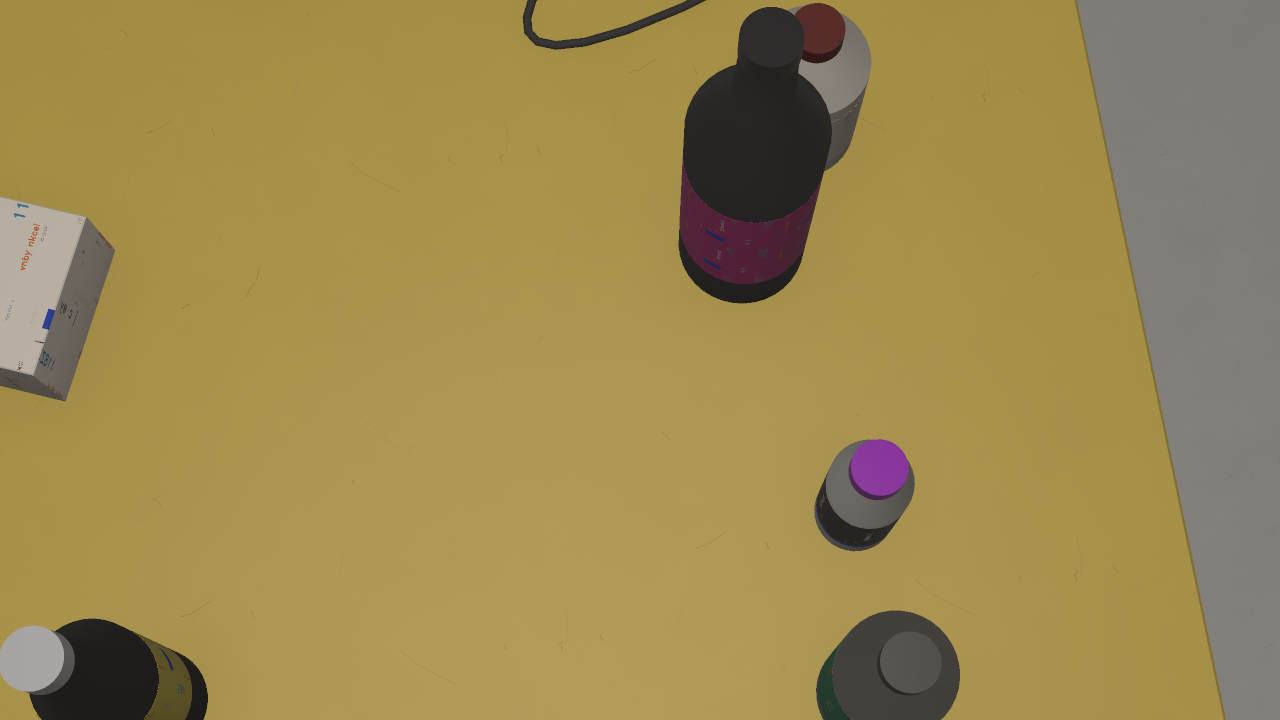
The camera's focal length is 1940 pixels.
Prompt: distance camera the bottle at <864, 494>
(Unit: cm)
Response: 101.5

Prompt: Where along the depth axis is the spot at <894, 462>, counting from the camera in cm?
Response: 101.2

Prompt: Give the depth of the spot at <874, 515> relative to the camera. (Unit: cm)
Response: 103.6

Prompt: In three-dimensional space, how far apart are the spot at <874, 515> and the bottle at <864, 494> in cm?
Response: 2.5

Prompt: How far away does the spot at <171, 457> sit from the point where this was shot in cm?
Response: 114.5

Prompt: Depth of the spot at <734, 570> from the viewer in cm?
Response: 112.7

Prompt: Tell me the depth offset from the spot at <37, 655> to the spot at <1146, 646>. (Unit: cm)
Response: 22.9

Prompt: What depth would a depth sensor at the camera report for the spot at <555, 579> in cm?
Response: 112.6

